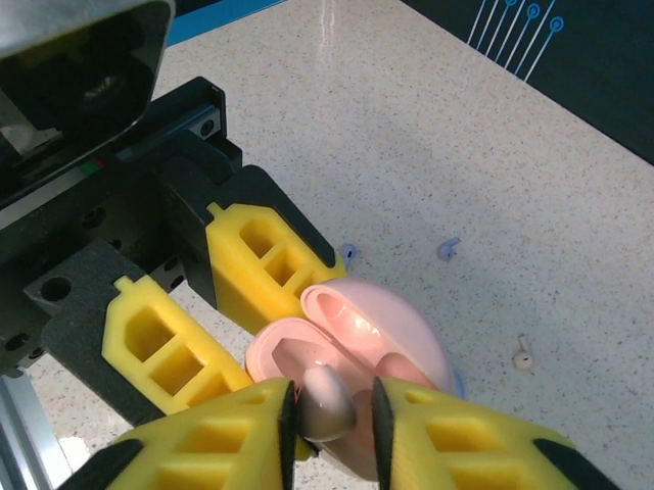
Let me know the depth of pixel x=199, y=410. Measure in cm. 7.2 cm
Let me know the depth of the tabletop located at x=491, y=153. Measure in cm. 51.0 cm
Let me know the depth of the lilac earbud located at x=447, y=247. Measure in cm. 42.5 cm
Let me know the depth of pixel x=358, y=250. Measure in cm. 42.9 cm
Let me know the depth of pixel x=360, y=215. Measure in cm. 45.2 cm
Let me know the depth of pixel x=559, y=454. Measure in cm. 5.7 cm
